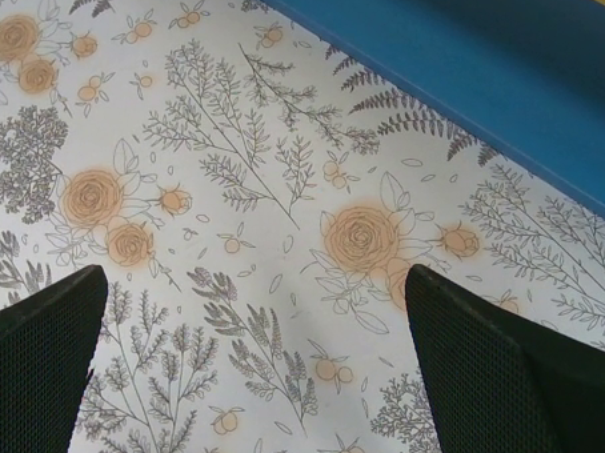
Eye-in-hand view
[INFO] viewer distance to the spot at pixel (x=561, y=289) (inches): 11.9
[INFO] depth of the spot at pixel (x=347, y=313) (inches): 11.9
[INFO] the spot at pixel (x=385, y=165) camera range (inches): 12.8
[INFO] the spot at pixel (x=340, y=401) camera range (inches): 11.4
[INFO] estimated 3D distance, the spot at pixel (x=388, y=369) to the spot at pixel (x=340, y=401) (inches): 1.2
